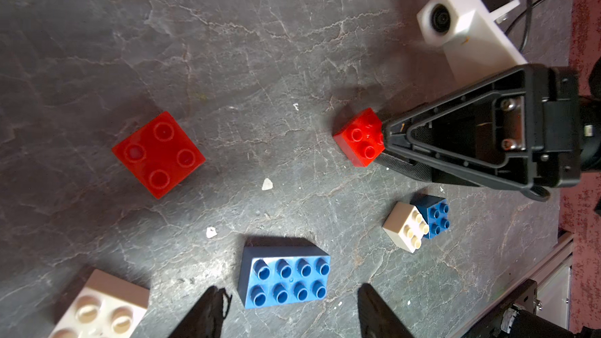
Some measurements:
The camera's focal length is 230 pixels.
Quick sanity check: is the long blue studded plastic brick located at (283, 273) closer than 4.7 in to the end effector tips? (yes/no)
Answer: yes
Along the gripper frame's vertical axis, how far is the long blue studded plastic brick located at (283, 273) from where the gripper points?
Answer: down 1.7 in
